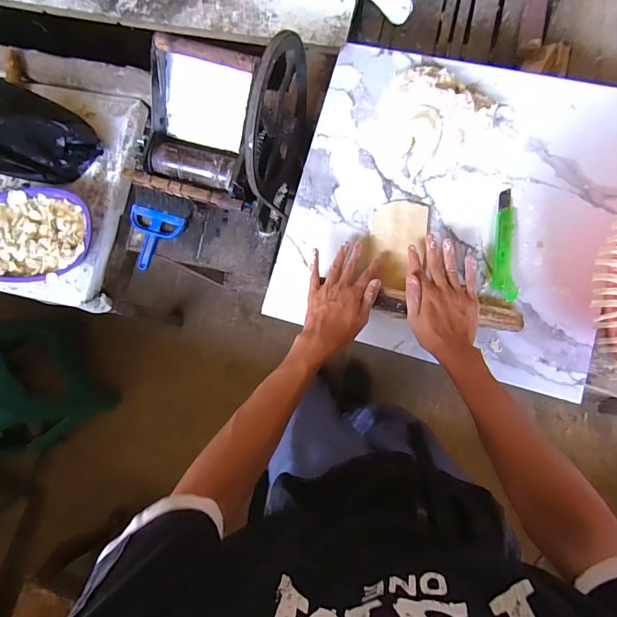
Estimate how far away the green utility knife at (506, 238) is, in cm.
58.6
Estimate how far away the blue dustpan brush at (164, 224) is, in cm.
88.1
